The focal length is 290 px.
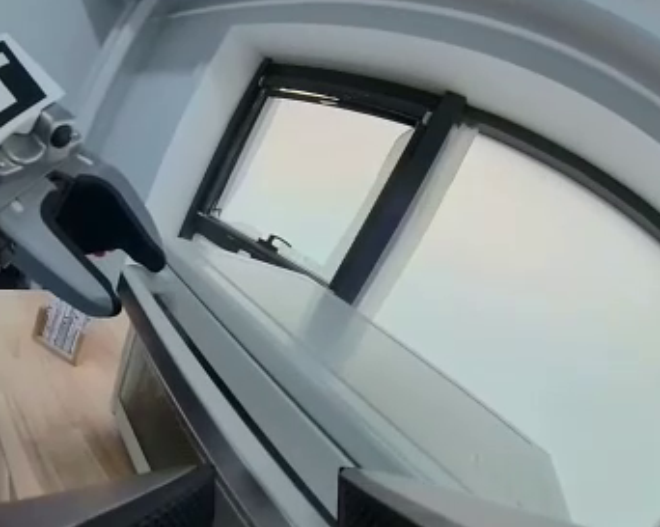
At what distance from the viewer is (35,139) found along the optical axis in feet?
0.424

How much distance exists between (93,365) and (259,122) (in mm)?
1343

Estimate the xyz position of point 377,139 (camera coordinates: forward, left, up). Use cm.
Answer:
(118.8, -19.7, 50.0)

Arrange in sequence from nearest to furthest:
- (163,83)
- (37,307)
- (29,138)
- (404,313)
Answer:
(29,138), (37,307), (404,313), (163,83)

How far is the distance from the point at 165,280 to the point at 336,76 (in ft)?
4.369

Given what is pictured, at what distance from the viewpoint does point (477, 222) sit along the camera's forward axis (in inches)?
40.85

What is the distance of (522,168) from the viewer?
1000mm

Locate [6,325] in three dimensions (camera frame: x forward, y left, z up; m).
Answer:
(0.293, 0.528, -0.073)

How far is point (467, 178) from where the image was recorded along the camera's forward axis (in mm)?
1067

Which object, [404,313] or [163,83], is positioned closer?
[404,313]

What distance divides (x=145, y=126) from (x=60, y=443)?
4.813 feet

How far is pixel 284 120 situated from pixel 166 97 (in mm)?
569

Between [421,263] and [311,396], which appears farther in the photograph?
[421,263]

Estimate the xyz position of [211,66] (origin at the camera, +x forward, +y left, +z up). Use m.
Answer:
(1.132, 0.472, 0.888)

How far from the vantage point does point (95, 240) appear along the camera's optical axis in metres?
0.191

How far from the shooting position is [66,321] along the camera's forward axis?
1.099 feet

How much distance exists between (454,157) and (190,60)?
1.220m

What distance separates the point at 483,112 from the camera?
1026mm

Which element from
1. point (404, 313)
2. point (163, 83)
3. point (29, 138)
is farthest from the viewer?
point (163, 83)

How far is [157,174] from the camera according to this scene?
1.135 meters

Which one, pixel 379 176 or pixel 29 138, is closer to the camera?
pixel 29 138

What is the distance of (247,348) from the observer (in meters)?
0.152

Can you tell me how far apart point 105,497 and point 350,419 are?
4.25 inches
